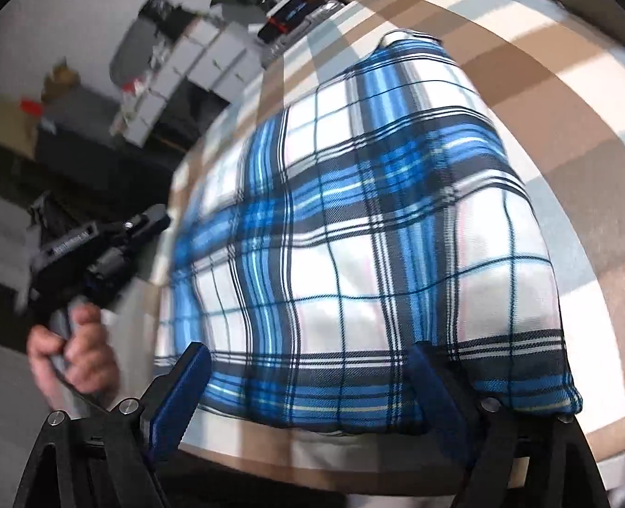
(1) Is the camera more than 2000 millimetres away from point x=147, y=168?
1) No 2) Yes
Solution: 1
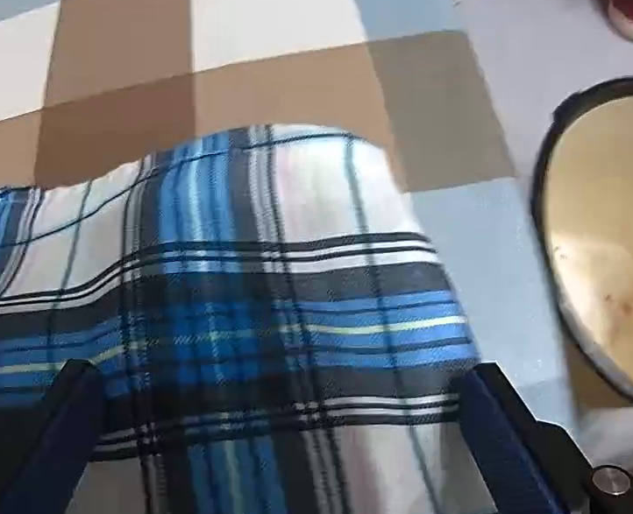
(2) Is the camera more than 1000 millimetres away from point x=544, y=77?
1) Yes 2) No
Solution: 2
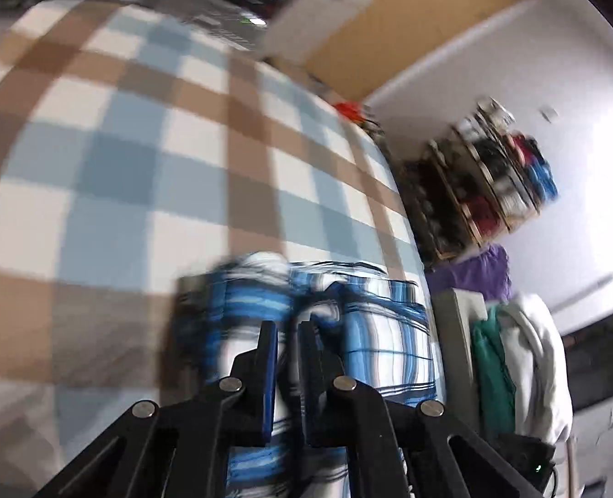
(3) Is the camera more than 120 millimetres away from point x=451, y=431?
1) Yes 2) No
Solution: 2
